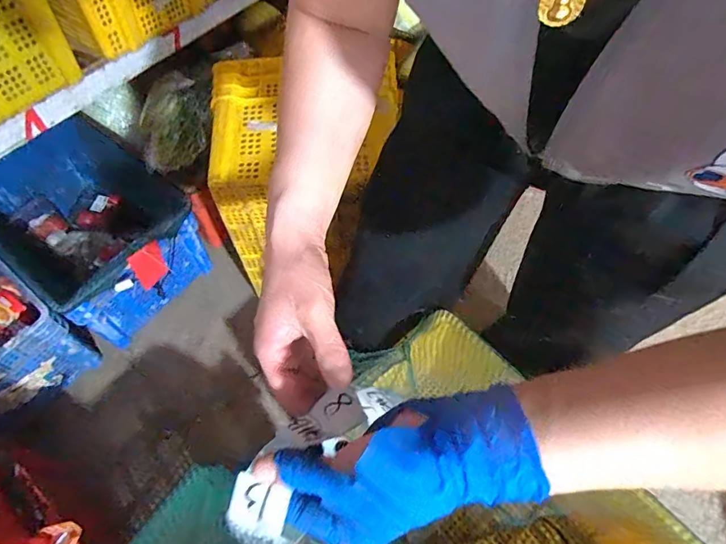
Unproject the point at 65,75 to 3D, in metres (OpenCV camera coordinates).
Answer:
(-0.681, -0.449, 0.943)

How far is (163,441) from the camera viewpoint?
3.444ft

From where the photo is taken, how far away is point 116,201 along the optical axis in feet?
4.679

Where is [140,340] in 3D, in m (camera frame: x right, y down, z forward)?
(-0.636, 0.195, 1.194)

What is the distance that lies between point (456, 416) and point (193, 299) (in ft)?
3.924

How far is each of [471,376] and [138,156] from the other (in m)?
1.230

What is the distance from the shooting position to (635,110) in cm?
20.3

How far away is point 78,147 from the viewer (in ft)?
4.383

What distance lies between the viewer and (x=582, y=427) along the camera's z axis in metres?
0.250

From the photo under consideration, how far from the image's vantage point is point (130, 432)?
1039mm

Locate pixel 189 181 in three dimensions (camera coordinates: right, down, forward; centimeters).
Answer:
(-44.5, -23.1, 108.0)

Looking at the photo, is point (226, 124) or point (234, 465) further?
point (234, 465)

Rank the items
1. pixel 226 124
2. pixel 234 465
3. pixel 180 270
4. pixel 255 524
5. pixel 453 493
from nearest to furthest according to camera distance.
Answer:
pixel 453 493
pixel 255 524
pixel 226 124
pixel 234 465
pixel 180 270

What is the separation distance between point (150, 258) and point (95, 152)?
0.619 m

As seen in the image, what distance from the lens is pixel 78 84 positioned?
38.43 inches

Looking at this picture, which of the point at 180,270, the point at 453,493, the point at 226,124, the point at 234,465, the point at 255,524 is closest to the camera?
the point at 453,493

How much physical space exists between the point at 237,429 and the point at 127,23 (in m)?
1.037

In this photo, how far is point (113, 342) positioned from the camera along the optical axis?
114.3cm

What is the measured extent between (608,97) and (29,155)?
4.953 ft

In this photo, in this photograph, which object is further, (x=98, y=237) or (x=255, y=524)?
(x=98, y=237)

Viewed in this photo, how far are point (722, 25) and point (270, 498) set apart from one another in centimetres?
31.2

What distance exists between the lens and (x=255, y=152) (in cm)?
84.0

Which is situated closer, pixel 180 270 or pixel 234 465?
pixel 234 465
